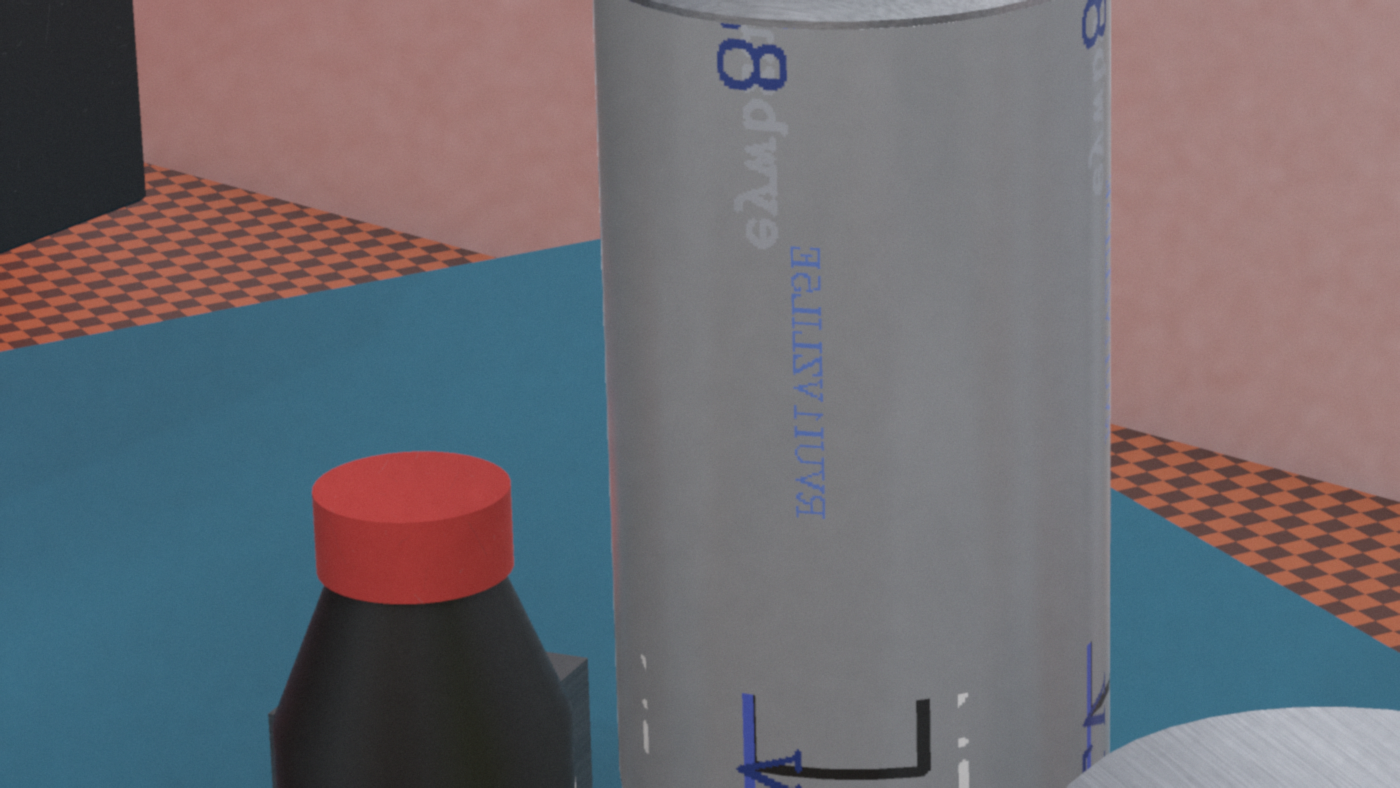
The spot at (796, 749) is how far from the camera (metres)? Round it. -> Close to 0.64 metres.
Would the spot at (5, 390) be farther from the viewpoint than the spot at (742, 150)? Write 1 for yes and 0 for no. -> 1
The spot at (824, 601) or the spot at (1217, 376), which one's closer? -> Pretty sure it's the spot at (824, 601).
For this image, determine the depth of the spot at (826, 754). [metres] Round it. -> 0.64 metres.
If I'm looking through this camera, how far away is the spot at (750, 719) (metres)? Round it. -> The camera is 0.64 metres from the spot at (750, 719).
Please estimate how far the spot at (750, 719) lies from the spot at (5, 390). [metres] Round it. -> About 0.55 metres, straight-line.
